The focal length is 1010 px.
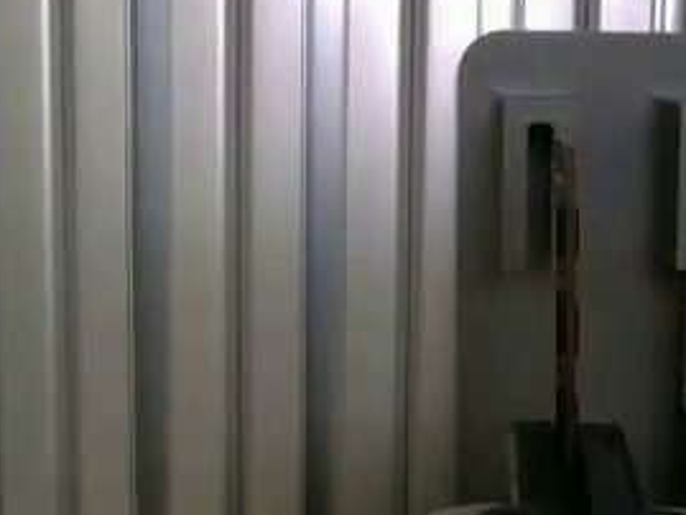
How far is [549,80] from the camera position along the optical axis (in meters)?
0.21

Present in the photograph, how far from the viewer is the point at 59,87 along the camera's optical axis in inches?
9.35

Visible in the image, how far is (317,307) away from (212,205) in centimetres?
3.4

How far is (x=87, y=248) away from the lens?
0.796 feet

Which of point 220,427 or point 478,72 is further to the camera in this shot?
point 220,427

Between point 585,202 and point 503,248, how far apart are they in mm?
21

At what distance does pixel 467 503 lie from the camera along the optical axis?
0.23m

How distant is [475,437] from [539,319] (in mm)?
31

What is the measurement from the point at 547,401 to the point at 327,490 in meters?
0.06

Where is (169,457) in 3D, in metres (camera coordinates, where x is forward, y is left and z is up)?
(0.250, 0.040, -0.047)

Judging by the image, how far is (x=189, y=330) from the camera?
24.4 centimetres

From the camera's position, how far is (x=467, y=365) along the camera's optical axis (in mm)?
229

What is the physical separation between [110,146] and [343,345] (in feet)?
0.23

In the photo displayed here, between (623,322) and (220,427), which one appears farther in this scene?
(220,427)

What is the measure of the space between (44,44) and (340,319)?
91 millimetres

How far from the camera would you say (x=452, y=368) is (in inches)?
9.28

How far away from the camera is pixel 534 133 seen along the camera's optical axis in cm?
21.2

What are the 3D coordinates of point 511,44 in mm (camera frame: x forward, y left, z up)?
(216, -37, 47)

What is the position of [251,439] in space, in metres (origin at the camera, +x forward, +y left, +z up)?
(0.246, 0.021, -0.042)

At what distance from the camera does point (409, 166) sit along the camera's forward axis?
0.758 ft

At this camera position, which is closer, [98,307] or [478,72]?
[478,72]
